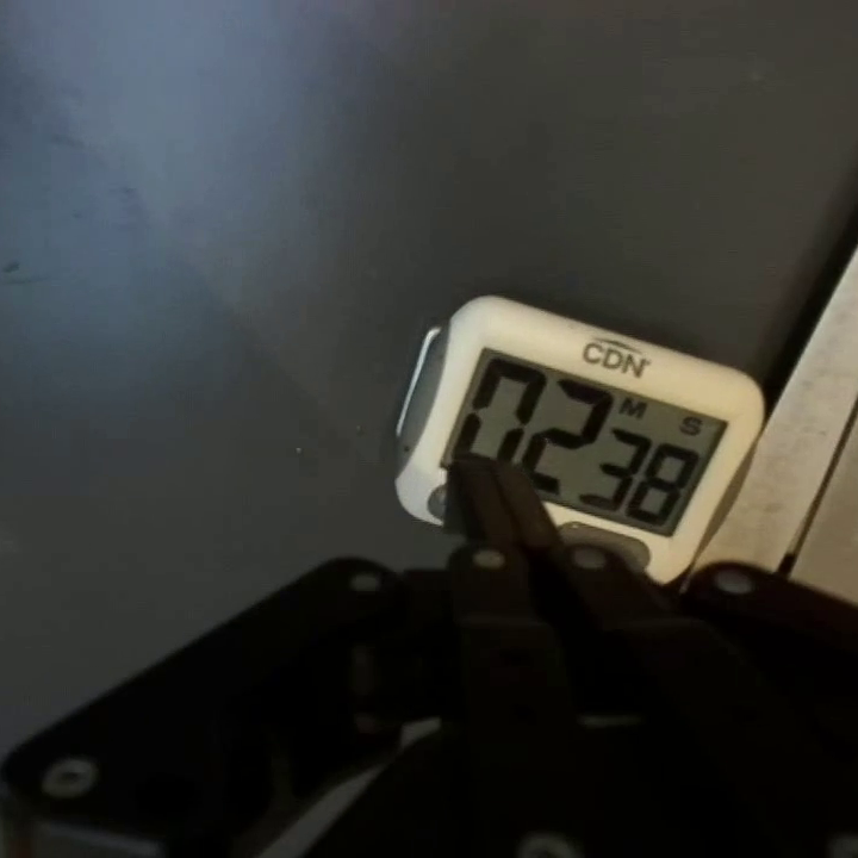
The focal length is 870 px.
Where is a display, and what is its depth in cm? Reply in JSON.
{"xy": [611, 448], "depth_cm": 21.9}
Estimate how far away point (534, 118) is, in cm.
22.1
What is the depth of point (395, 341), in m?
0.243
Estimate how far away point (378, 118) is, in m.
0.225
